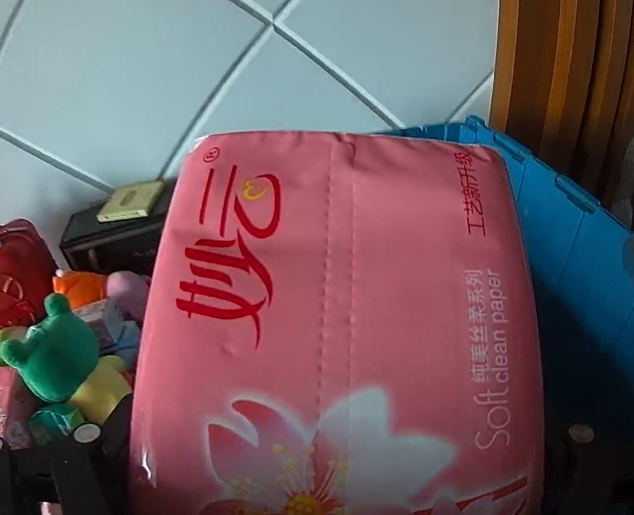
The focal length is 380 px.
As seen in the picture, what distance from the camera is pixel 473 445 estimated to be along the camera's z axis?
0.222ft

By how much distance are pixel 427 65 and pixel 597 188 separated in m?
0.596

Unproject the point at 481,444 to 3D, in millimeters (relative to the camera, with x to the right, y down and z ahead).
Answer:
(35, 40, 68)

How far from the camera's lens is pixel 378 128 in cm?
67.6

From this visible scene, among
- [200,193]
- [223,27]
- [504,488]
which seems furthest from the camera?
[223,27]

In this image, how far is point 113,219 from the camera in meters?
0.574

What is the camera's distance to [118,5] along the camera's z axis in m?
0.415

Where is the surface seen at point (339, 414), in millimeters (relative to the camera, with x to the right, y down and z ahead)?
(4, 32, 72)

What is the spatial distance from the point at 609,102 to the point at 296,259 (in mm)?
901

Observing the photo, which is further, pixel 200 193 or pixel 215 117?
pixel 215 117

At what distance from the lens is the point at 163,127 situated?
1.859ft

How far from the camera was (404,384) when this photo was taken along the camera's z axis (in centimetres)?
7.4

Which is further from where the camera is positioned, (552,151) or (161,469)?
(552,151)

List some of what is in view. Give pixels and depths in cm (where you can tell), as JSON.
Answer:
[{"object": "green frog", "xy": [54, 349]}, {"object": "bin", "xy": [596, 304]}, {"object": "tissue pack", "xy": [339, 389], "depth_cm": 7.4}]

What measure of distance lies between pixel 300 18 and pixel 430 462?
613 millimetres

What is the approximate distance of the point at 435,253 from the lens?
8.7cm

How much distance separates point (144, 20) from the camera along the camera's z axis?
44.5cm

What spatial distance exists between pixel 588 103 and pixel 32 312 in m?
1.155
